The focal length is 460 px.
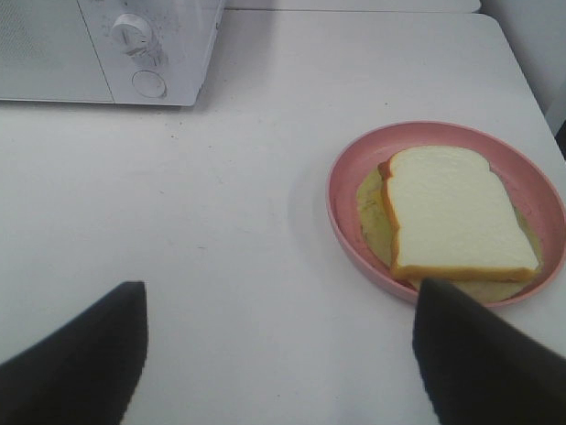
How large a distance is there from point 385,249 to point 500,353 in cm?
31.5

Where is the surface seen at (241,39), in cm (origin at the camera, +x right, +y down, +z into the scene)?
(-5.8, -23.9, 62.6)

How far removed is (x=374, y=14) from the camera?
66.3 cm

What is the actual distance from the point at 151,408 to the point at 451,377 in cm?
28.2

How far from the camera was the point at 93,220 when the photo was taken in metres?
0.436

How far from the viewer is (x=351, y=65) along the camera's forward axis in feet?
1.925

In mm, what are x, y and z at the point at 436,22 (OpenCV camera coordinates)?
(219, -271, 648)

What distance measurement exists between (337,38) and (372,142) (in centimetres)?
23.3

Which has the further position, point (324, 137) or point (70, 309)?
point (324, 137)

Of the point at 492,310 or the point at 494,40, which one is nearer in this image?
the point at 492,310

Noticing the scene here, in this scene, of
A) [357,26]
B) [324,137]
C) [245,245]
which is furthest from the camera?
[357,26]

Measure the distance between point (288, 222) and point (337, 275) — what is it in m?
0.071

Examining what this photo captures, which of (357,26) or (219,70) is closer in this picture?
(219,70)

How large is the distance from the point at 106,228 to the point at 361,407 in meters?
0.270

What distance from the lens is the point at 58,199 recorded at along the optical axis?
0.452 meters

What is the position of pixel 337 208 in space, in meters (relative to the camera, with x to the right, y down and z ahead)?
(0.051, -0.004, 0.427)

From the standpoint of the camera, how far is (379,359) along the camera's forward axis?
349 mm

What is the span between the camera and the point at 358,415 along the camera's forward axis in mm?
325

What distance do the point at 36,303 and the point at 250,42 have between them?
421 mm

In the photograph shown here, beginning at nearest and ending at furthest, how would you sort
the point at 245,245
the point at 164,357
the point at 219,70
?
the point at 164,357
the point at 245,245
the point at 219,70

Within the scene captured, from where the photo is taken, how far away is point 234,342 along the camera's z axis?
35.8 centimetres

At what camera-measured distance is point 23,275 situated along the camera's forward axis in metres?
0.400

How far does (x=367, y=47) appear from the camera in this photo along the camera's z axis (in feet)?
2.011
